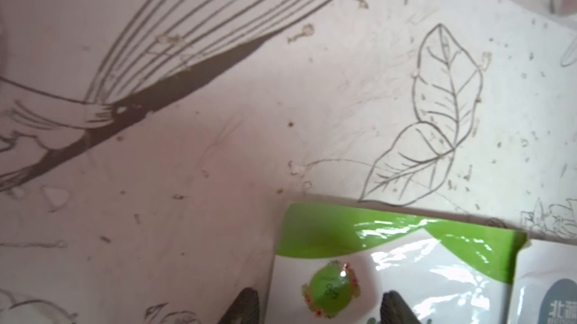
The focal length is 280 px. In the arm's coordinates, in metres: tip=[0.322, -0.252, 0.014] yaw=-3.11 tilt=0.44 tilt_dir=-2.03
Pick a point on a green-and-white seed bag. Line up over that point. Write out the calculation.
Green-and-white seed bag: at (393, 274)
Going straight down, the gripper lands at: (320, 301)
Gap right in the image ≈ 0.027 m
Gap up in the image ≈ 0.006 m
Image right, in the arm's axes = (cos(yaw), sin(yaw)) = (cos(-3.11), sin(-3.11)) = (-1.000, -0.032)
Image up, in the arm's axes = (-sin(yaw), cos(yaw)) = (0.032, -1.000)
Move = gap right * image right + gap up * image up = 0.027 * (-1.000, -0.032) + 0.006 * (0.032, -1.000) = (-0.027, -0.007) m
Target = tip + move = (0.322, -0.252) + (-0.027, -0.007) = (0.295, -0.259) m
Length of the move = sqrt((-0.027)^2 + (-0.007)^2) = 0.028 m
Lined up to begin with (within 0.02 m)? 0.028 >= 0.02, so no
